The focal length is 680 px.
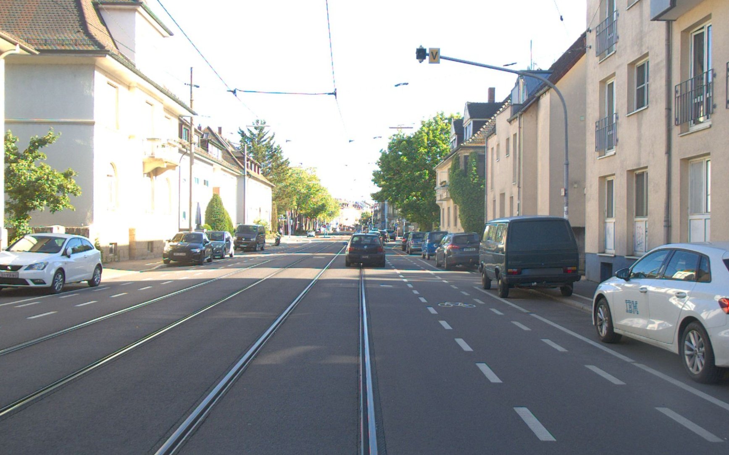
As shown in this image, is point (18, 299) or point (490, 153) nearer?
point (18, 299)

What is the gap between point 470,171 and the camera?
45.1 metres

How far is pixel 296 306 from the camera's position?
1436cm

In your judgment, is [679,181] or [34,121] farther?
[34,121]

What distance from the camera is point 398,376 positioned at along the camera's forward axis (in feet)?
24.1

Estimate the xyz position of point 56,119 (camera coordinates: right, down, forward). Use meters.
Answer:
(-13.00, -4.35, 28.87)

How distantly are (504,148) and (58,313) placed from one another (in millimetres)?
24793

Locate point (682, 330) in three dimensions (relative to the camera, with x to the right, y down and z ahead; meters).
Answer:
(3.56, 1.10, 7.53)

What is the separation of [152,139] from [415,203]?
31.8m

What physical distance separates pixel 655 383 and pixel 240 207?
74.3m

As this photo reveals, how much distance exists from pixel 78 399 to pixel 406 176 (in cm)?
5713

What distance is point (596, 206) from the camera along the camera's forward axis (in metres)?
20.4

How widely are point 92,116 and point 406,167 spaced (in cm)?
3757

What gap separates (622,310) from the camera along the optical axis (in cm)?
919

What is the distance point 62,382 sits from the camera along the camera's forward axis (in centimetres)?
693

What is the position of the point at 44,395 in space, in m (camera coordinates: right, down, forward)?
(-3.00, 1.50, 6.41)

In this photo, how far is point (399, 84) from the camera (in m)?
20.8

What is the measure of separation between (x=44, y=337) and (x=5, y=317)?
310 cm

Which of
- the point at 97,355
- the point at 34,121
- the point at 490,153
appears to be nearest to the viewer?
the point at 97,355

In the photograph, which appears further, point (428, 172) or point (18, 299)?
point (428, 172)

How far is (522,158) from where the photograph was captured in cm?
2970

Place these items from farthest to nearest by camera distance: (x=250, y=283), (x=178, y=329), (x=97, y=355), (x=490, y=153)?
(x=490, y=153)
(x=250, y=283)
(x=178, y=329)
(x=97, y=355)

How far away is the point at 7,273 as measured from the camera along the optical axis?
16075 mm
